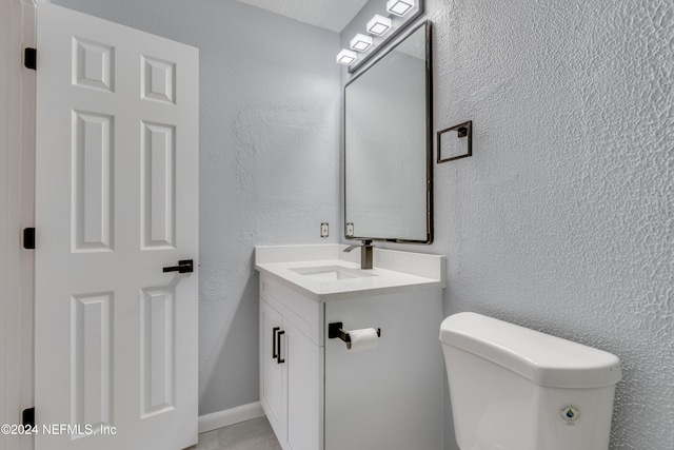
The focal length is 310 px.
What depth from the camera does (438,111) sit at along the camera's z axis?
1.35 meters

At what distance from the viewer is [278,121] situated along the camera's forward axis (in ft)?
6.17

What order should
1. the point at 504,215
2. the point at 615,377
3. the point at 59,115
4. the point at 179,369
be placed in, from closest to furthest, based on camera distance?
1. the point at 615,377
2. the point at 504,215
3. the point at 59,115
4. the point at 179,369

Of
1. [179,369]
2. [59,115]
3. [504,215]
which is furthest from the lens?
[179,369]

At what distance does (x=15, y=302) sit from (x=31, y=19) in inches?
44.1

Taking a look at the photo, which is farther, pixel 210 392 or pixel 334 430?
pixel 210 392

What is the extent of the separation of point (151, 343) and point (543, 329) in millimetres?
1595

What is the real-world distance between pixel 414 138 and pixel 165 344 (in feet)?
5.04

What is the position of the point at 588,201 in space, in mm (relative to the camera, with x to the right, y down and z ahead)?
(689, -64, 851)

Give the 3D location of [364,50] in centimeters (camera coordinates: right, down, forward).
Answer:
(16, -100, 178)

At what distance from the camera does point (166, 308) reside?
1485 millimetres

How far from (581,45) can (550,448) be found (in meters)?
1.04

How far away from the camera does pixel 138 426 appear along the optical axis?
1406 millimetres

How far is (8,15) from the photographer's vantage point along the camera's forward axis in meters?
1.20

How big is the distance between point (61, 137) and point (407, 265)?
158 cm

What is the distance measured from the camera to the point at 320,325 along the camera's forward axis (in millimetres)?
1074

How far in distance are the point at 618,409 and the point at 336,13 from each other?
2.20 metres

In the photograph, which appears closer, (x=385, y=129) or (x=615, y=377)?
(x=615, y=377)

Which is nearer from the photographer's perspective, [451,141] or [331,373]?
[331,373]

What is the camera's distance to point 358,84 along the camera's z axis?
1.86 meters

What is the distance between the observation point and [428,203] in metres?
1.39

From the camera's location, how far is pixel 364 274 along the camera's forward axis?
1.54m

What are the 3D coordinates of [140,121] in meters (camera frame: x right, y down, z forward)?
(-0.90, -0.47, 1.42)
